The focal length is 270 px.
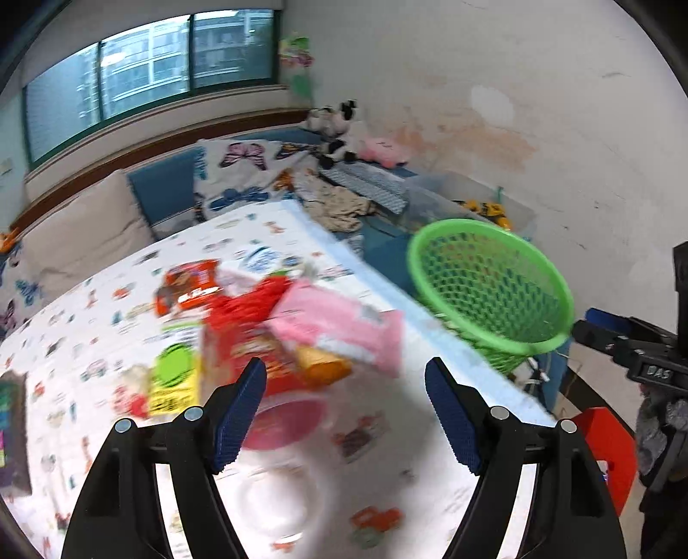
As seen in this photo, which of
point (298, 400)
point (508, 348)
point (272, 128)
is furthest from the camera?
point (272, 128)

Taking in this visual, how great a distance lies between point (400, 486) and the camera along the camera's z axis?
0.174m

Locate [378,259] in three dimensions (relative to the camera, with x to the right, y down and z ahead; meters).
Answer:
(0.122, -0.115, 0.899)

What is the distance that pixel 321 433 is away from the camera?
210 mm

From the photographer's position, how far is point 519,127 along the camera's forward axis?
641mm

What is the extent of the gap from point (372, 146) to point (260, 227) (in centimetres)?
88.5

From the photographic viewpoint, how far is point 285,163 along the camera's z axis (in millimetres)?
1083

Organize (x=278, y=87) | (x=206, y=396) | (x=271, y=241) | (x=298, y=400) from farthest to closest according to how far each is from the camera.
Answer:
(x=278, y=87)
(x=271, y=241)
(x=206, y=396)
(x=298, y=400)

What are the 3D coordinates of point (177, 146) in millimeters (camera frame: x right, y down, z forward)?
(-865, -762, 1029)

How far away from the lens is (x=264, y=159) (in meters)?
1.029

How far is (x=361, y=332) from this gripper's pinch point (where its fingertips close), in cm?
10.8

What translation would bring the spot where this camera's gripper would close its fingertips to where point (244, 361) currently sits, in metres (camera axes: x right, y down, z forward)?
(-0.073, 0.017, 0.053)

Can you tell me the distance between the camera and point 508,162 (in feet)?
2.456

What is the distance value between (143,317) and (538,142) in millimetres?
1146

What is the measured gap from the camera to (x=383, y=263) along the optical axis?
87.7 cm

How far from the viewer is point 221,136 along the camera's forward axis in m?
1.152

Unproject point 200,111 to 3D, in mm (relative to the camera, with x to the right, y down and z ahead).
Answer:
(-953, -1208, 1267)

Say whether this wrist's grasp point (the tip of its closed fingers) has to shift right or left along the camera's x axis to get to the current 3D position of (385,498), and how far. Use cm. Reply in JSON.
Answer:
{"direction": "right", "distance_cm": 3.5}

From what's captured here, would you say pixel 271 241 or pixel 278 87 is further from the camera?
pixel 278 87

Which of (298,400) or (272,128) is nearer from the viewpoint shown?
(298,400)

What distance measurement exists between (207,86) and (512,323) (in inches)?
84.78

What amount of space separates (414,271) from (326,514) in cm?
27.9

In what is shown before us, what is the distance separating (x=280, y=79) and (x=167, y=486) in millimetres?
2327

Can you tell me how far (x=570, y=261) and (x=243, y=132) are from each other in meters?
1.663

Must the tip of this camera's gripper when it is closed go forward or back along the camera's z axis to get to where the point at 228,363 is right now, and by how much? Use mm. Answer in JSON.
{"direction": "forward", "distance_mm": 58}

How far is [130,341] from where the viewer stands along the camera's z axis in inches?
10.24

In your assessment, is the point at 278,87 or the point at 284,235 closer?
the point at 284,235
